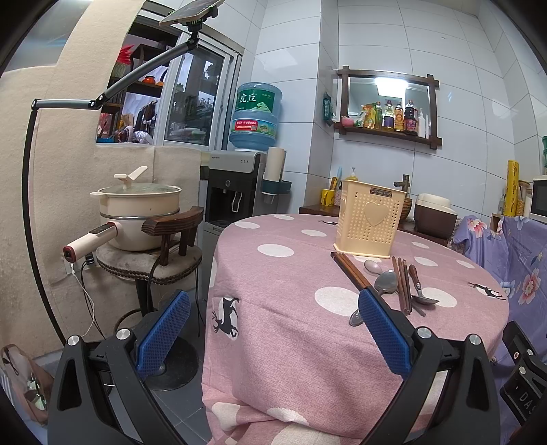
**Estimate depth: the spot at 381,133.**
114.9 centimeters, roughly.

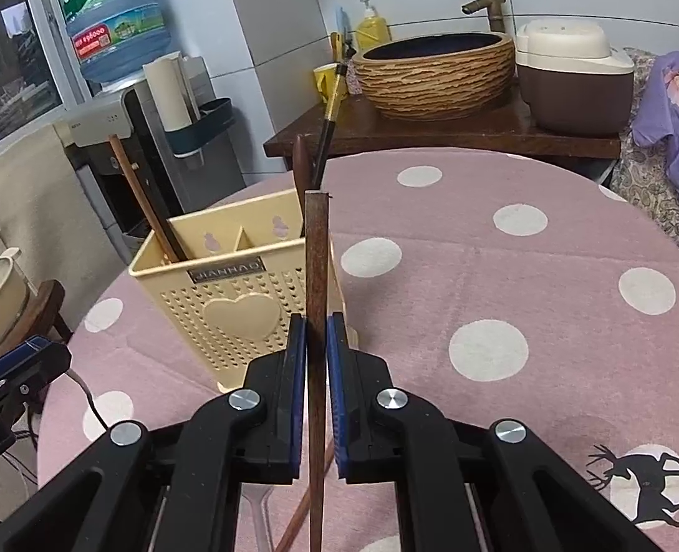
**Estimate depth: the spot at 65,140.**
82.8 centimeters, roughly.

